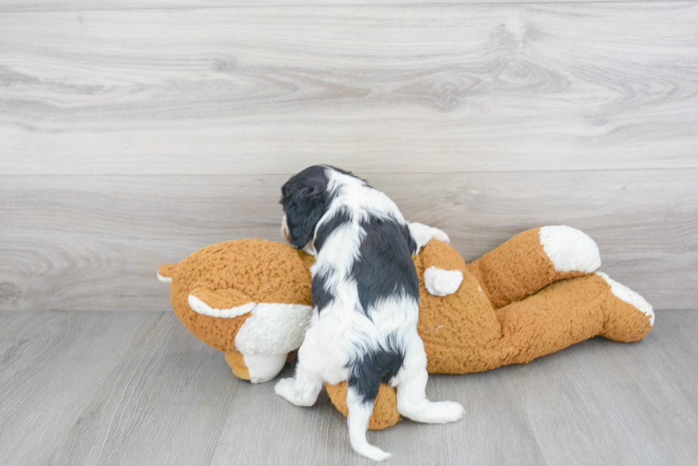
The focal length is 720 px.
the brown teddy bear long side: 21.9 inches
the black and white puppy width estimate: 4.5 inches
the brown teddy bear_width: 7.7 inches
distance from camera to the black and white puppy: 29.6 inches
